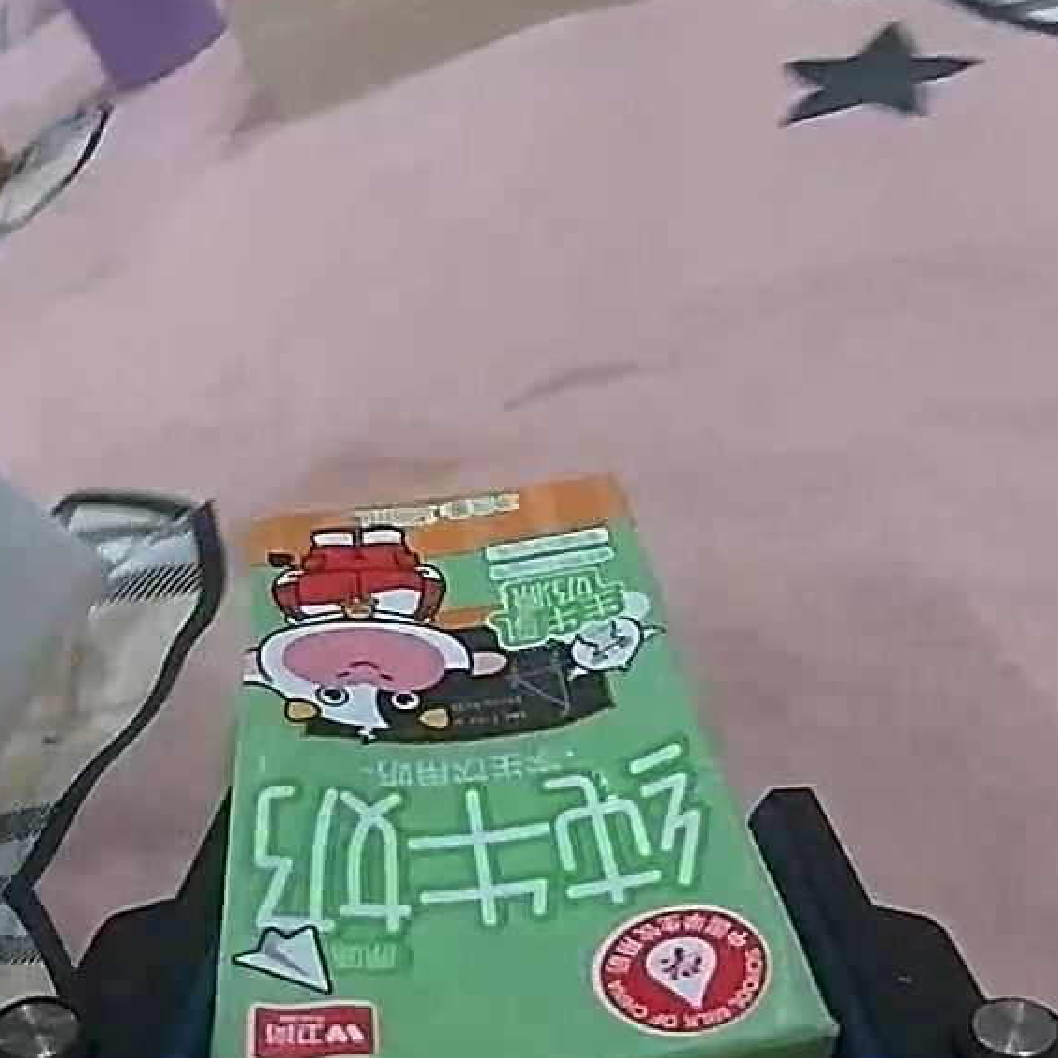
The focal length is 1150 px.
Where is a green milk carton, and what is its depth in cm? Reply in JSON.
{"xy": [491, 840], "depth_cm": 9.5}
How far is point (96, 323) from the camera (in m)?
0.325
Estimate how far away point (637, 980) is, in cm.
8.2
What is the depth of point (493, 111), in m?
0.305
